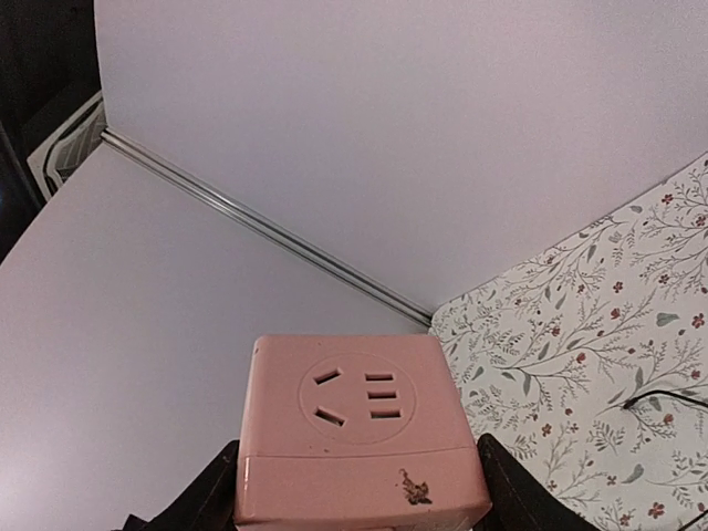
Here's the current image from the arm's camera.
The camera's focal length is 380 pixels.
[request] Now determine: the spot at pixel [501, 38] or the spot at pixel [256, 73], which is farther from the camera? Answer in a sentence.
[reply] The spot at pixel [256, 73] lies farther out.
[request] Now determine: the spot at pixel [185, 466] or the spot at pixel [175, 222], which is farther from the camera? Answer in a sentence.
[reply] The spot at pixel [175, 222] lies farther out.
[request] Now determine: the spot at pixel [563, 302] or the spot at pixel [486, 488], which is farther from the camera? Answer in a sentence.
[reply] The spot at pixel [563, 302] lies farther out.
[request] How far is the spot at pixel [141, 382] from where the picture was taken? Tell me briefly.
[reply] About 62.3 cm from the camera.
